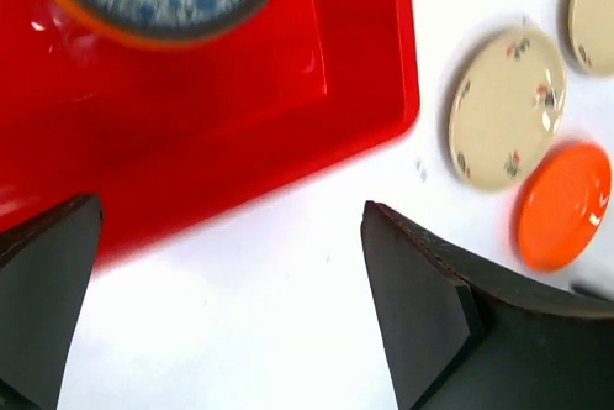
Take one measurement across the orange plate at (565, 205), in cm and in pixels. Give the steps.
True size: about 15.4 cm
Edge pixels: (529, 267), (595, 143)
Size in pixels = sqrt((595 - 529)^2 + (267 - 143)^2) = 140 px
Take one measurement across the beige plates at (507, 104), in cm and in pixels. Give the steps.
True size: about 15.3 cm
Edge pixels: (475, 187), (538, 29)
Size in pixels = sqrt((538 - 475)^2 + (187 - 29)^2) = 170 px
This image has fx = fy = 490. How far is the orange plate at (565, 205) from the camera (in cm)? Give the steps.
Distance from the camera = focal length * true size / size in pixels = 490 * 15.4 / 140 = 53.9 cm
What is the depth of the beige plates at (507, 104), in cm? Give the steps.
Distance from the camera = focal length * true size / size in pixels = 490 * 15.3 / 170 = 44.1 cm
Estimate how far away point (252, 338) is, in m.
0.40
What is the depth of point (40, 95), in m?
0.27
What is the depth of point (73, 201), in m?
0.14
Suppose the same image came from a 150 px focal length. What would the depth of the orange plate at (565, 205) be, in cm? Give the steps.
Distance from the camera = focal length * true size / size in pixels = 150 * 15.4 / 140 = 16.5 cm
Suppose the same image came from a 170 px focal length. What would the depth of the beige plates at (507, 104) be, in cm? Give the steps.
Distance from the camera = focal length * true size / size in pixels = 170 * 15.3 / 170 = 15.3 cm
